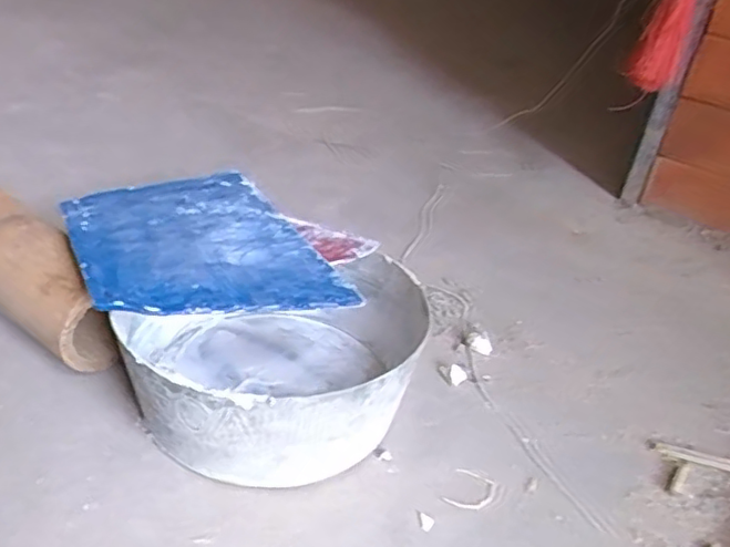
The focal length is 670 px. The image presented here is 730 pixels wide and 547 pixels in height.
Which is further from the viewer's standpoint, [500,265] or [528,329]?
[500,265]

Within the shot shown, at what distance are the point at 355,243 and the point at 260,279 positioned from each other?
0.294 feet

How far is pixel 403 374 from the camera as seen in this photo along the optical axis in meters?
0.373

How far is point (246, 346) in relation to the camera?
1.586 ft

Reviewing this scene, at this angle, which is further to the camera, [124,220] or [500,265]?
[500,265]

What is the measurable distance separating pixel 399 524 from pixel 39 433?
8.65 inches

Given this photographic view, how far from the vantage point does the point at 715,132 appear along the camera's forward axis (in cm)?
71.9

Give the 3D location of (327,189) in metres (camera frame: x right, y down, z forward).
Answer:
(-0.042, -0.092, 0.742)

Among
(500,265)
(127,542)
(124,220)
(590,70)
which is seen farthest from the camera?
(590,70)

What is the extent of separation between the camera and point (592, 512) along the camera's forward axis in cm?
39.9

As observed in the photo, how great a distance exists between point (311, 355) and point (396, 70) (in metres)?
0.852

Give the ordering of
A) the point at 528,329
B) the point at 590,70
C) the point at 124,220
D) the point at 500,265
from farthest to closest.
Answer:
1. the point at 590,70
2. the point at 500,265
3. the point at 528,329
4. the point at 124,220

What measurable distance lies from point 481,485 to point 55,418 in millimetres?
262

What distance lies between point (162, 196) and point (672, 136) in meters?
0.546

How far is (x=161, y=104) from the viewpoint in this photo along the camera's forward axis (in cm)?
87.9

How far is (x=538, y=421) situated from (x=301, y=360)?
0.165 metres

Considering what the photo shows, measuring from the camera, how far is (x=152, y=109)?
34.21 inches

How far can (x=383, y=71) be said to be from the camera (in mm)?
1197

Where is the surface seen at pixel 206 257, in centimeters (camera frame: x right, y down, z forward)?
(-10.0, -1.0, 42.0)

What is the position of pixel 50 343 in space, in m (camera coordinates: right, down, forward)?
(-0.199, 0.044, 0.418)

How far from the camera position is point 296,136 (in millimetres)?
838

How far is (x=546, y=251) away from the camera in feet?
2.200

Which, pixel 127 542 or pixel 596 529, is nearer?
pixel 127 542
